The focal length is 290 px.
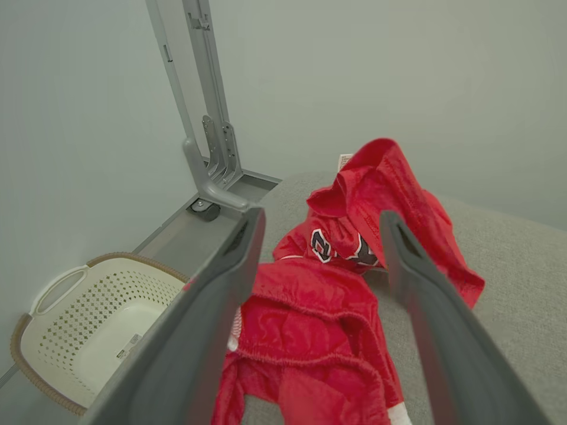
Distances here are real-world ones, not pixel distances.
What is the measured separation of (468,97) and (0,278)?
0.776 m

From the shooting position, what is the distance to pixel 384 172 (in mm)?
214

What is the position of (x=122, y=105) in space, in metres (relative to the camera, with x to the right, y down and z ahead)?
(-0.301, -0.200, 0.560)

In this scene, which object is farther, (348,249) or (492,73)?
(492,73)

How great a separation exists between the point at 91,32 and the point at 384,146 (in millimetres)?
524

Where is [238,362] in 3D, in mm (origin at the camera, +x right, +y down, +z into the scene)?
(-34, 113, 223)

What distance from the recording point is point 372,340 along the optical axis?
196mm

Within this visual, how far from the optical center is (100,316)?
0.620m

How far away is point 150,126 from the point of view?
0.630 metres

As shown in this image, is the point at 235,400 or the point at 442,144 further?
the point at 442,144

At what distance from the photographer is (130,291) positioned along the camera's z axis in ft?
2.127

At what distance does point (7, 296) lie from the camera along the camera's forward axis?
0.484 m

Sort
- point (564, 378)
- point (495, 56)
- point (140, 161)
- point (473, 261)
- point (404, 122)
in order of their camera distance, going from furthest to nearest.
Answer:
point (140, 161) > point (404, 122) > point (495, 56) > point (473, 261) > point (564, 378)

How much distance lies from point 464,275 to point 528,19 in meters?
0.358

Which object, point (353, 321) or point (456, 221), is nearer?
point (353, 321)

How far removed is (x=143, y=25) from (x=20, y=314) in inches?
21.51

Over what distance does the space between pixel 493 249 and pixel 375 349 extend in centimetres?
20.4

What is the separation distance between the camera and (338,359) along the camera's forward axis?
184mm

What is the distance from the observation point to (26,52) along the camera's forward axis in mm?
409

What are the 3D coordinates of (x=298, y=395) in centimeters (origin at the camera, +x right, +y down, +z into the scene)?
(0.9, 11.5, 18.2)

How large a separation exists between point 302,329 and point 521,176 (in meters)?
0.525

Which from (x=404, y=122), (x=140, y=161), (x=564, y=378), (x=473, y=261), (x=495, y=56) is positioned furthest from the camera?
(x=140, y=161)

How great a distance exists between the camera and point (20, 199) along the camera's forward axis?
46.0 cm
